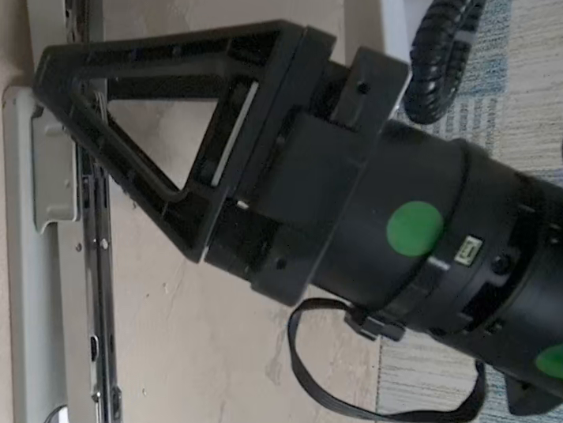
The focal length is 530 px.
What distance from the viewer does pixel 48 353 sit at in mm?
193

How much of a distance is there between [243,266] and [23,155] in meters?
0.091

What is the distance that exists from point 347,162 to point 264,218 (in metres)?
0.029

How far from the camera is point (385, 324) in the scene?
7.72 inches

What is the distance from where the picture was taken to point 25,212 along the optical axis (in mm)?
185

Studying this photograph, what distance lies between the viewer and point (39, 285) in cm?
19.2

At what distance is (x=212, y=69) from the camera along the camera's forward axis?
0.542 feet

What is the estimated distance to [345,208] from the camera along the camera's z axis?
0.520 feet

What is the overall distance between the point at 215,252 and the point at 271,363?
0.838ft

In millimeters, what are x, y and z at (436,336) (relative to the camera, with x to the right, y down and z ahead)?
(47, 39, 195)

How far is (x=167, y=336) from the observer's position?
0.282 m

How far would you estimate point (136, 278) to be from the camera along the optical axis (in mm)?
256

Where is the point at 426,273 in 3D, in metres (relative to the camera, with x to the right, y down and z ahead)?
(0.040, 0.019, 0.182)

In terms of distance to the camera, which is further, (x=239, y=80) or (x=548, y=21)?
(x=548, y=21)

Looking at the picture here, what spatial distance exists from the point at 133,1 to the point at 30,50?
0.073 meters

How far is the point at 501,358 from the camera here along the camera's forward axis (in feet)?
0.638

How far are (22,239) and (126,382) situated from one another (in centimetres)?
9.7

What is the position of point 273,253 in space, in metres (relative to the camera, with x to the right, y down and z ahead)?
(-0.003, 0.011, 0.159)

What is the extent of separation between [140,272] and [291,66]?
0.452 feet
